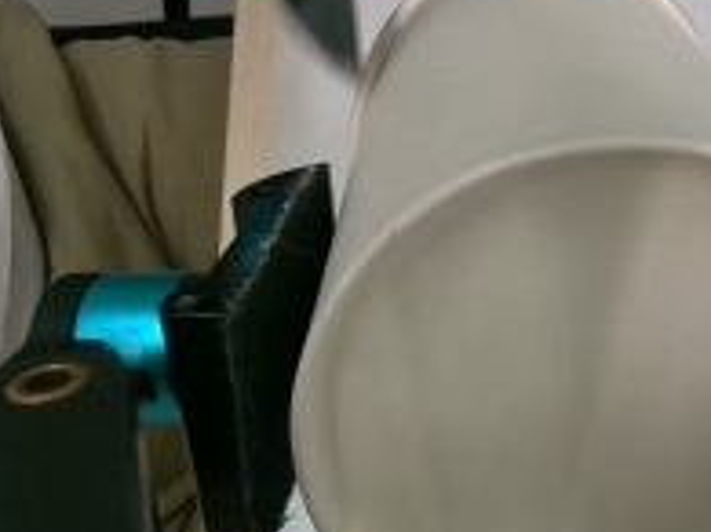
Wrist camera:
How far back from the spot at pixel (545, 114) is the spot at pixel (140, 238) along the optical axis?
27.7 cm.
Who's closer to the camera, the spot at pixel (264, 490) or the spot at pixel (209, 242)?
The spot at pixel (264, 490).
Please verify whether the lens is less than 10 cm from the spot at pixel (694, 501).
Yes.
